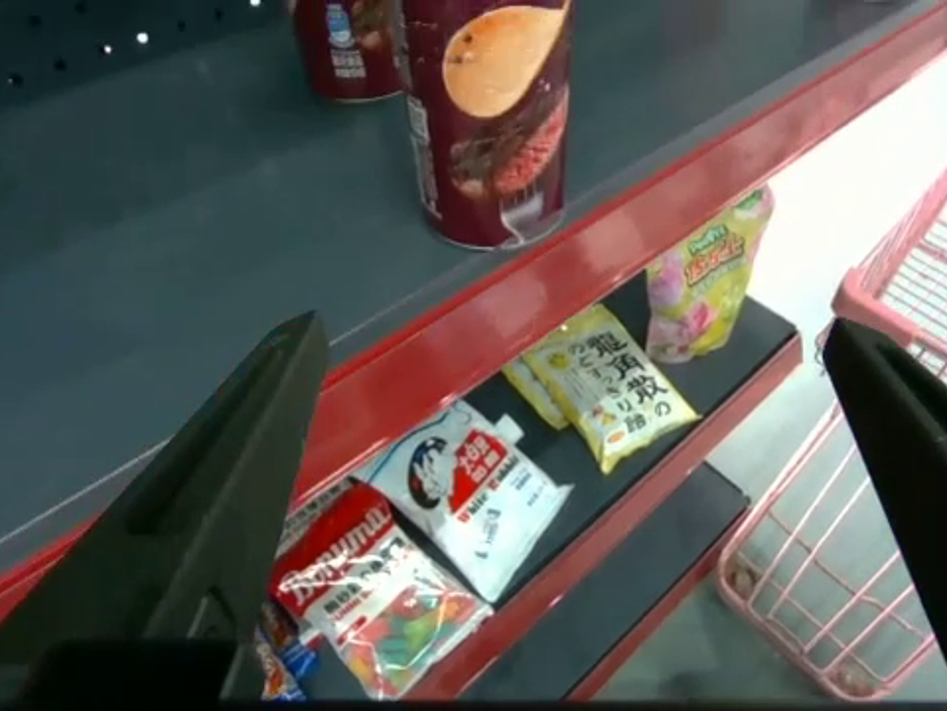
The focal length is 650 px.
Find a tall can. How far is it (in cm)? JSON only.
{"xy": [486, 48], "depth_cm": 22.0}
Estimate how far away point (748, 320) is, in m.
0.838
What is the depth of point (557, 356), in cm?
76.4
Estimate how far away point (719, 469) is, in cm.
117.4
